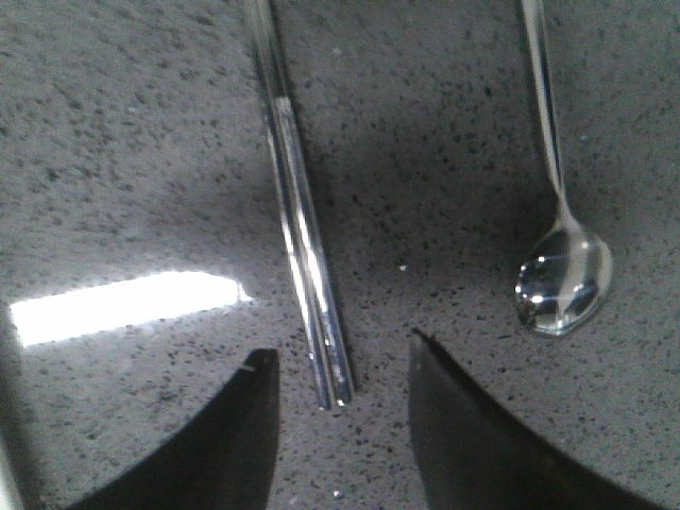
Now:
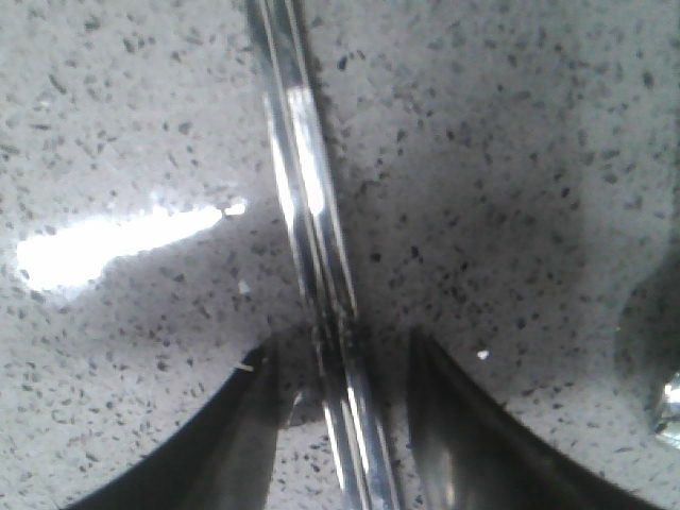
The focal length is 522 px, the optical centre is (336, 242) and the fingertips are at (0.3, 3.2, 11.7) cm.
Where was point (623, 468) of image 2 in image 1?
[505, 350]
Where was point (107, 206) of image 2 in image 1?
[164, 172]
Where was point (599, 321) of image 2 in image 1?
[476, 243]
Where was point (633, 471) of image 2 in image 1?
[514, 353]
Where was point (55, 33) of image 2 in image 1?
[141, 70]
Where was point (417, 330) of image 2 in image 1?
[358, 252]
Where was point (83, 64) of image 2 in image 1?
[156, 87]
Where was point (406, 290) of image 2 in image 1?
[350, 224]
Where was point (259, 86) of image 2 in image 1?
[259, 98]
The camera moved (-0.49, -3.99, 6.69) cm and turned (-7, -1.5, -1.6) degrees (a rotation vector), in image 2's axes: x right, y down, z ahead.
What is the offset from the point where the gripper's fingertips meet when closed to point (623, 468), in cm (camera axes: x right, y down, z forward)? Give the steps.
In image 1: (505, 350)
Lens distortion: small
Corrected for the turn = (505, 350) rotated by (7, 1.5, 1.6) degrees = (515, 290)
Shift in y = 290 - 468 = -178 px
Pixels from centre = 290 - 242 = 48 px
Depth = (focal length * move down - pixels from centre * move ahead) / shift = (522 * (-3.99) - 48 * 6.69) / (-178) = (-2082.78 - 321.12) / (-178) = -2403.9 / (-178) = 13.5 cm
Right of the camera = (x - centre x) * depth / focal length = (623 - 336) * 13.5 / 522 = 7.4 cm
Down from the camera = (y - centre y) * depth / focal length = (468 - 242) * 13.5 / 522 = 5.8 cm
Offset = (right, down, depth) - fingertips = (7.4, 5.8, 13.5) - (0.3, 3.2, 11.7) = (7.1, 2.6, 1.8) cm
Between the fingers? no
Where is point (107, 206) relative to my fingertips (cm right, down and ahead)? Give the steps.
In image 1: (164, 172)
Lens distortion: small
Corrected for the turn = (164, 172) rotated by (7, 1.5, 1.6) degrees = (178, 102)
Shift in y = 102 - 206 = -104 px
Pixels from centre = 102 - 242 = -140 px
Depth = (focal length * move down - pixels from centre * move ahead) / shift = (522 * (-3.99) - (-140) * 6.69) / (-104) = (-2082.78 - (-936.6)) / (-104) = -1146.18 / (-104) = 11.0 cm
Right of the camera = (x - centre x) * depth / focal length = (107 - 336) * 11.0 / 522 = -4.8 cm
Down from the camera = (y - centre y) * depth / focal length = (206 - 242) * 11.0 / 522 = -0.8 cm
Offset = (right, down, depth) - fingertips = (-4.8, -0.8, 11.0) - (0.3, 3.2, 11.7) = (-5.1, -4.0, -0.7) cm
Between the fingers? no
